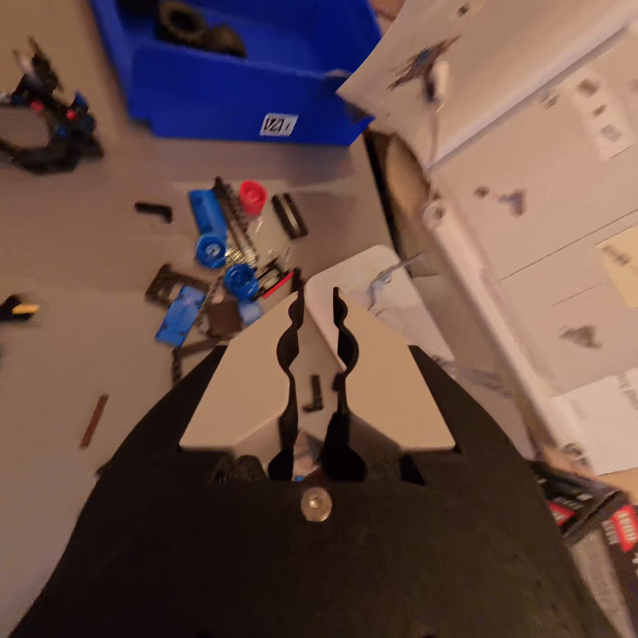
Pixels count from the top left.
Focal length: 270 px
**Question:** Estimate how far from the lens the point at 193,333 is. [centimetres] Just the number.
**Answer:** 26.3

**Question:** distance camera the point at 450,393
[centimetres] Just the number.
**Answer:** 7.7

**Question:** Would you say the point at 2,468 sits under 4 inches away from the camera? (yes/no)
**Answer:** No.

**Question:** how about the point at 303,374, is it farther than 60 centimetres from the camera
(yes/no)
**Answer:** No.

